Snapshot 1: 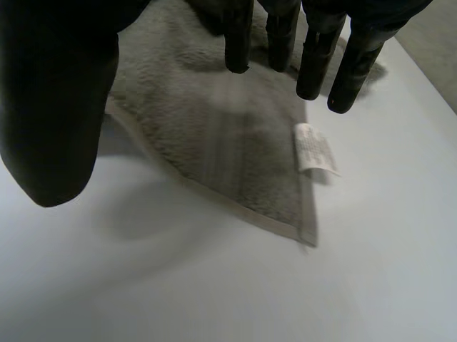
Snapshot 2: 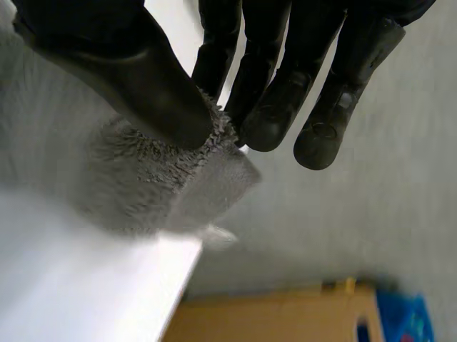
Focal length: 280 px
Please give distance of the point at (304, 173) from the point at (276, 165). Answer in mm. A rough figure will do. Roughly 73mm.
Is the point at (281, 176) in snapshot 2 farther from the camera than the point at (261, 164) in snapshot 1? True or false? True.
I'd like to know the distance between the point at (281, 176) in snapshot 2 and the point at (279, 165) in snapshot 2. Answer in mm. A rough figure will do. Roughly 31mm.
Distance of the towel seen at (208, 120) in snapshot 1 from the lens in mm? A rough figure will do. Roughly 257mm.
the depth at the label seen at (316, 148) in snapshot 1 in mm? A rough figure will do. Roughly 287mm.
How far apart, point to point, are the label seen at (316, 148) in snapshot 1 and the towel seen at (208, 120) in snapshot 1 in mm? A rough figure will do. Roughly 115mm.
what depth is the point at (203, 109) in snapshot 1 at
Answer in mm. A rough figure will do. Roughly 261mm.
